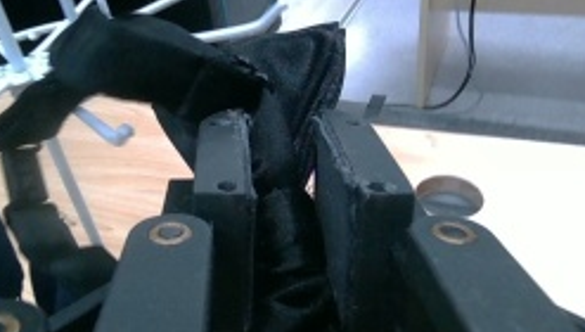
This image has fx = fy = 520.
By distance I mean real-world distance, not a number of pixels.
Kindly provide the distance between the point at [365, 5] and the point at [403, 235]. -> Roughly 237.9 cm.
is the camera less than 5.5 cm away from the point at [299, 205]
Reply YES or NO. -> NO
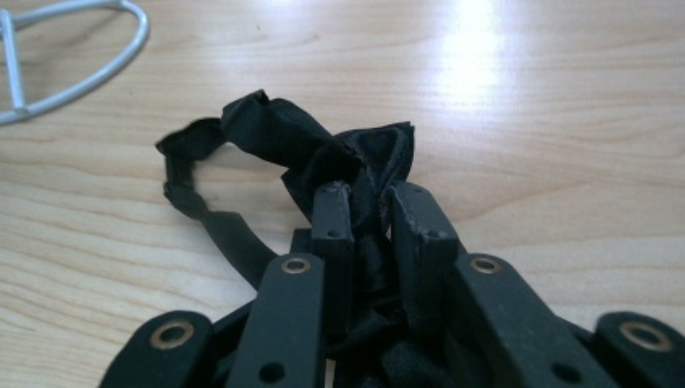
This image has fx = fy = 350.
Kindly provide the distance between the point at [57, 162] and the point at [407, 223]. -> Roughly 17.8 cm.
is the camera less than 16 cm away from the point at [407, 223]
Reply YES or NO. -> YES
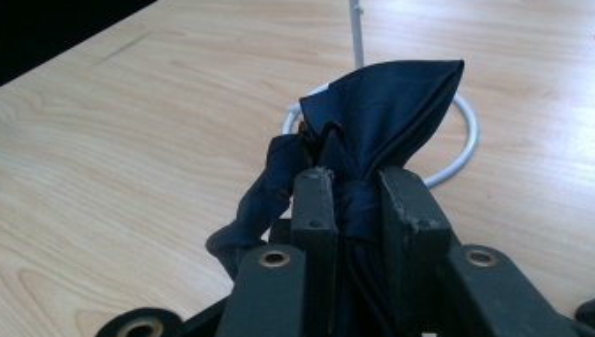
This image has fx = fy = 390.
Kindly provide the distance between the point at [16, 242] and the point at [188, 27]. -> Roughly 30.7 cm.
is the camera less than 75 cm away from the point at [188, 27]
Reply YES or NO. -> YES
